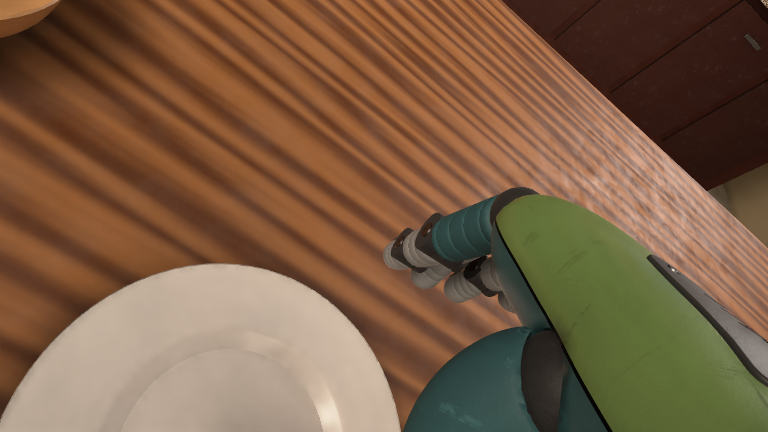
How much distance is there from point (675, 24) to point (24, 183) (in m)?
3.130

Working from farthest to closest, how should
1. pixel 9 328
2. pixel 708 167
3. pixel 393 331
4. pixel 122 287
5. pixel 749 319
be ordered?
pixel 708 167 → pixel 749 319 → pixel 393 331 → pixel 122 287 → pixel 9 328

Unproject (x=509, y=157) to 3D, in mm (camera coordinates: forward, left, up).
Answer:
(759, -192, 90)

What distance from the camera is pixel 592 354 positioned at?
8.3cm

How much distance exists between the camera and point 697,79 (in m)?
2.861

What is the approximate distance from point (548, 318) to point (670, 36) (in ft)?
10.558

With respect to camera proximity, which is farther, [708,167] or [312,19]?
[708,167]

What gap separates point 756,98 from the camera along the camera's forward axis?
9.349 feet

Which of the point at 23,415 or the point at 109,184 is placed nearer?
the point at 23,415

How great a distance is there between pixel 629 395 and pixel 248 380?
0.353m

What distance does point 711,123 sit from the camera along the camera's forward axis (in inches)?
119.18

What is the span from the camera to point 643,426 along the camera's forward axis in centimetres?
7.1

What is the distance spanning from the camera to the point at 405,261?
20.4cm

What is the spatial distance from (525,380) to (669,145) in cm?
364.0

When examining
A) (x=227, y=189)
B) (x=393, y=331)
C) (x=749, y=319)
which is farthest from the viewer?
(x=749, y=319)

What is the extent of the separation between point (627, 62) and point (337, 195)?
292.4 centimetres

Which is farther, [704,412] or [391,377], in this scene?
[391,377]

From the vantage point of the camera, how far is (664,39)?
2.752m

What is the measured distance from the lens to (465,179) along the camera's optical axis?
66.9 cm

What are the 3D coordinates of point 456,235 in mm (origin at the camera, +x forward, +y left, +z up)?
(162, -24, -6)

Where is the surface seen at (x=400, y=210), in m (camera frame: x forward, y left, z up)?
(0.570, -0.019, 0.006)

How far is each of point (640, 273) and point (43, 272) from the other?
1.235 feet

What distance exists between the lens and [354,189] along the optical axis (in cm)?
54.4
